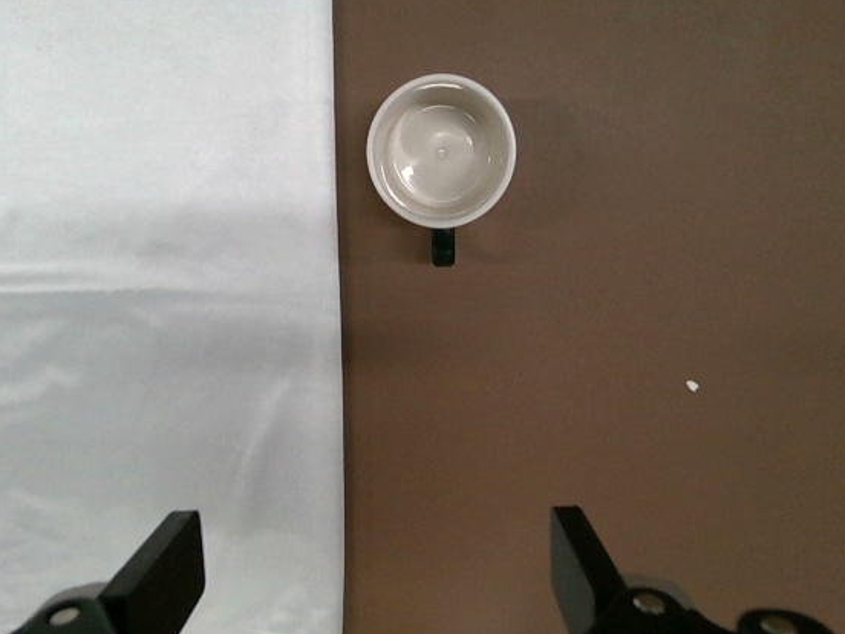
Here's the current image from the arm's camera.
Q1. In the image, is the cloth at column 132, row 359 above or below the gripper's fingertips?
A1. above

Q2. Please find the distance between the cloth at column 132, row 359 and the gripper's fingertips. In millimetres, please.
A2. 418 mm

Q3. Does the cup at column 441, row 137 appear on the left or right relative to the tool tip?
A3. right

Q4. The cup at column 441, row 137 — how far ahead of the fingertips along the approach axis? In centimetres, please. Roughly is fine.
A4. 31 cm

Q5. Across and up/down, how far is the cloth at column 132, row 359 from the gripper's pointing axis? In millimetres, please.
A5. left 232 mm, down 30 mm

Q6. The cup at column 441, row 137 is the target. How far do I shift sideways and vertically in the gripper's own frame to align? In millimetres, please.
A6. right 33 mm, up 151 mm

